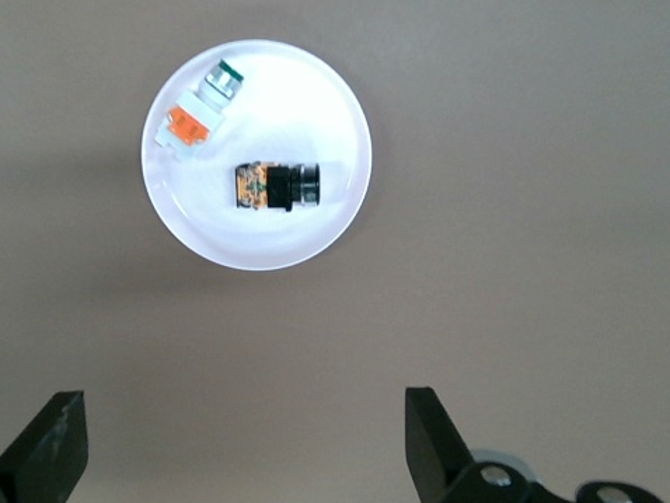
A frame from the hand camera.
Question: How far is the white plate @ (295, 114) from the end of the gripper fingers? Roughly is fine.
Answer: It measures 0.31 metres.

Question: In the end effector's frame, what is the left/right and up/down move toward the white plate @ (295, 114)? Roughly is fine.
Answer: Go 0.03 metres to the right and 0.10 metres up.

